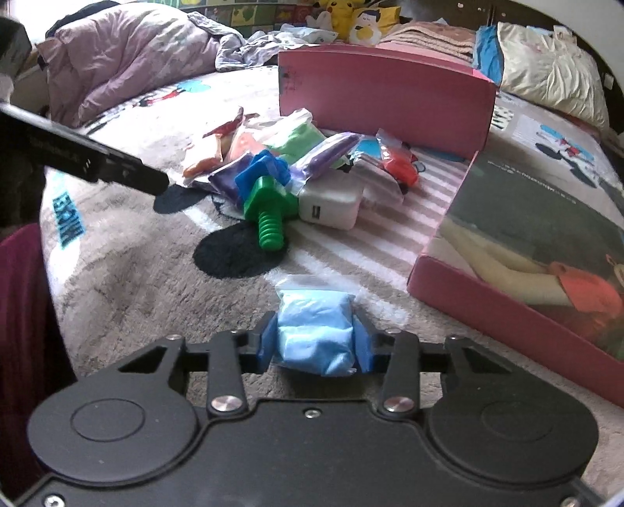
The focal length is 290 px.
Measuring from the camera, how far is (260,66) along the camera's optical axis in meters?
0.822

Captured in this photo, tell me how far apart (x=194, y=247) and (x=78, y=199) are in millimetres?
227

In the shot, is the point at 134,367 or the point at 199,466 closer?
the point at 199,466

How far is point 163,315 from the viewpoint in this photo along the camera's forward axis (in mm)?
169

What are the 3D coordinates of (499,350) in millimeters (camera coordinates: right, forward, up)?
(110, 139, -58)

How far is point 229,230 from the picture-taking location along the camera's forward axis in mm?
219

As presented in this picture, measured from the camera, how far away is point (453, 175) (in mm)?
284

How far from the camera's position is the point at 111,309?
168 mm

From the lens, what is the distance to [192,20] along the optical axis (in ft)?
2.504

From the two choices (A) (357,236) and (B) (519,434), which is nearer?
(B) (519,434)

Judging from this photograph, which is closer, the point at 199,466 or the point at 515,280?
the point at 199,466

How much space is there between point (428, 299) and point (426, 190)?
0.435ft

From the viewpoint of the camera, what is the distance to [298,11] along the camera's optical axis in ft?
4.837

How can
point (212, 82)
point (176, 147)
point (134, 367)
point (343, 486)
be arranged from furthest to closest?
point (212, 82) > point (176, 147) > point (134, 367) > point (343, 486)

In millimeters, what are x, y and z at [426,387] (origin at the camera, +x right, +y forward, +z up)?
(57, 127, -68)

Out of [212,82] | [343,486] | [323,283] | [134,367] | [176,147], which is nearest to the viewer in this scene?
[343,486]

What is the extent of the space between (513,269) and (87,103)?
37.36 inches

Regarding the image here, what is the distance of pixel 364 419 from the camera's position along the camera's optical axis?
52 millimetres

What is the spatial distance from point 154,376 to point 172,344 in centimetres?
2.0

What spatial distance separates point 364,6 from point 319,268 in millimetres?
2227

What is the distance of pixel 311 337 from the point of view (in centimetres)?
12.2

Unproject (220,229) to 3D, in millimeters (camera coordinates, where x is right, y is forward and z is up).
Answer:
(-73, 219, 18)

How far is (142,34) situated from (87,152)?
3.015 ft
